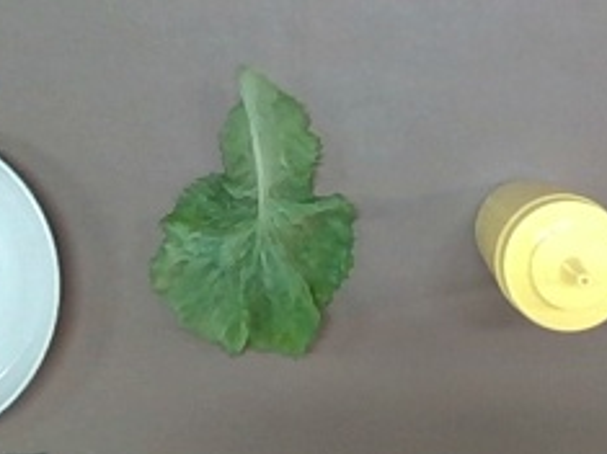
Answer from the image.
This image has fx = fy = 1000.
I'd like to know the width of the lettuce leaf @ 251,261.

11 cm

